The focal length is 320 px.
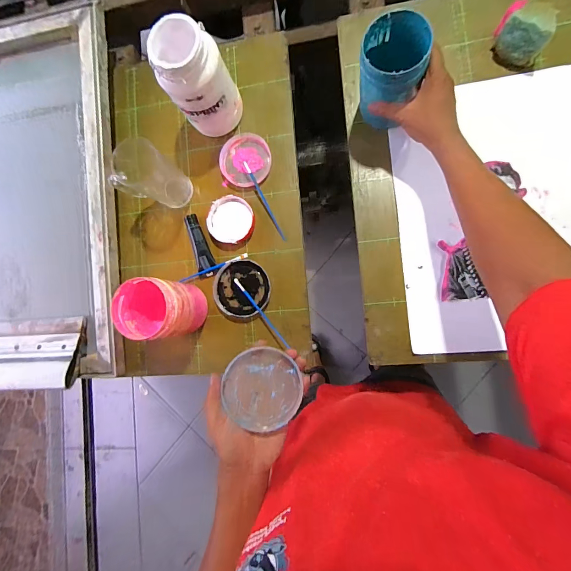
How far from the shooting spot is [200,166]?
59.2cm

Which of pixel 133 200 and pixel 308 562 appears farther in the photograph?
pixel 133 200

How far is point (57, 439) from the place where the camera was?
158.9 centimetres

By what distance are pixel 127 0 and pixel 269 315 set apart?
62.7cm

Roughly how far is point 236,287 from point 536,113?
556 millimetres

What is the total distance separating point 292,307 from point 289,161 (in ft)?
0.833

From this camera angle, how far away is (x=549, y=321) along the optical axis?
0.898 ft

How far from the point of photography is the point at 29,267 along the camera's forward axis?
0.628 m

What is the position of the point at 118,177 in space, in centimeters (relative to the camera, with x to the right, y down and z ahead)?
(-26.0, -16.8, 50.6)

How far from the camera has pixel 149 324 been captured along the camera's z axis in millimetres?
524

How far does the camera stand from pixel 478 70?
1.725ft

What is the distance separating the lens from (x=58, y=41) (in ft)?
1.956

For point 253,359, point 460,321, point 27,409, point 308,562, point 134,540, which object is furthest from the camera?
point 27,409

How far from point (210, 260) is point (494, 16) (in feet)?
2.012

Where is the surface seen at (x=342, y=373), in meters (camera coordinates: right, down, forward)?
(0.245, 0.377, 1.395)

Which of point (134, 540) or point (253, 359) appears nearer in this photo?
point (253, 359)

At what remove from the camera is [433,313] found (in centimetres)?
50.2

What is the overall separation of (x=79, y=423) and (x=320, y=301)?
1.303 metres

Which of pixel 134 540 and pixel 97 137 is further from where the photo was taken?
pixel 134 540

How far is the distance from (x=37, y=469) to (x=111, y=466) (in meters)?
0.407

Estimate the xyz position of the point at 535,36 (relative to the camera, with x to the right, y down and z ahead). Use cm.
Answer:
(35.4, -35.3, 46.0)

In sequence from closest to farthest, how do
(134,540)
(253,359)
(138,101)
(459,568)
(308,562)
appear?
(459,568)
(308,562)
(253,359)
(138,101)
(134,540)

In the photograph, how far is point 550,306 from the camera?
280 millimetres
